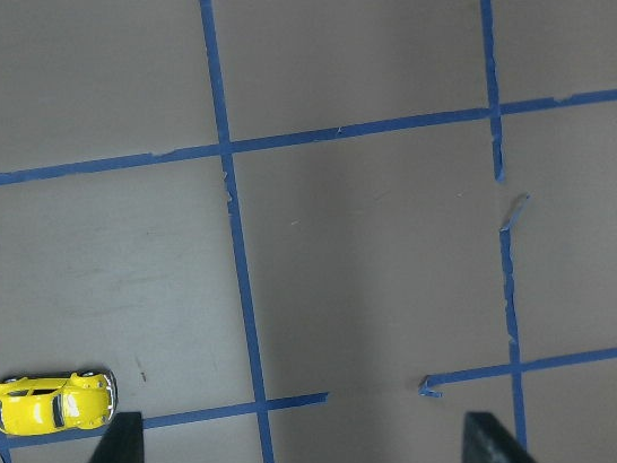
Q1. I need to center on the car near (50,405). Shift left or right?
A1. left

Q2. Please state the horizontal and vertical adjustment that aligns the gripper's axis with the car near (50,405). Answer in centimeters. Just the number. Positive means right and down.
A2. (-19.1, 11.8)

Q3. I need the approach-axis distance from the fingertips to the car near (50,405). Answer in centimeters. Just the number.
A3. 27.7

